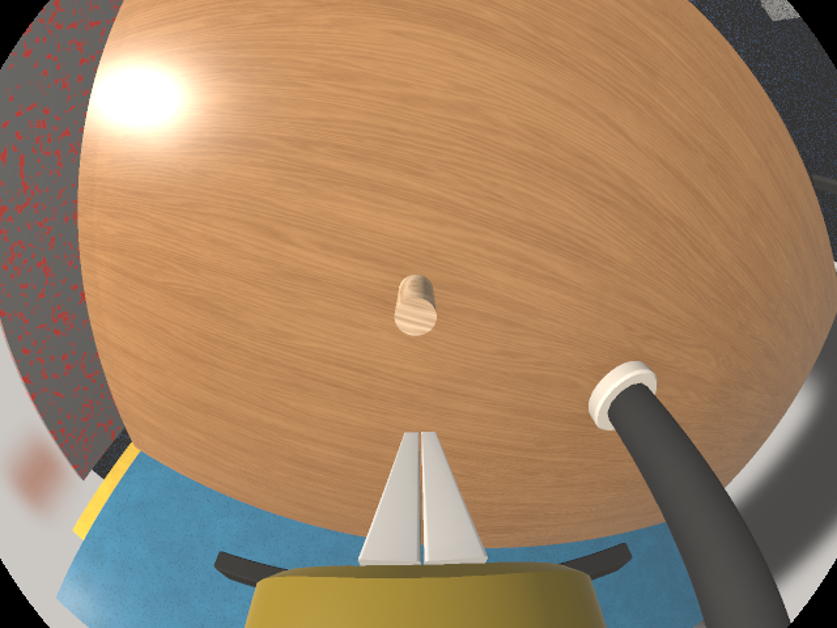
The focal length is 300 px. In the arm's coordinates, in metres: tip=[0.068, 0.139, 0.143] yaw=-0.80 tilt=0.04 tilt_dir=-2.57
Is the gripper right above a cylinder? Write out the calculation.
Cylinder: pixel (415, 306)
Where the gripper would land: (419, 317)
Error right in the image ≈ -0.002 m
Error up in the image ≈ 0.008 m
Image right, in the arm's axes = (cos(yaw), sin(yaw)) = (cos(-0.80), sin(-0.80)) = (0.697, -0.717)
Image up, in the arm's axes = (-sin(yaw), cos(yaw)) = (0.717, 0.697)
Move = error right × image right + error up × image up = -0.002 × (0.697, -0.717) + 0.008 × (0.717, 0.697) = (0.004, 0.007) m
New position = tip + move = (0.068, 0.139) + (0.004, 0.007) = (0.072, 0.146) m
Length of the move = √(0.004² + 0.007²) = 0.008 m
Lined up (within 0.02 m)? 0.008 < 0.02, so yes
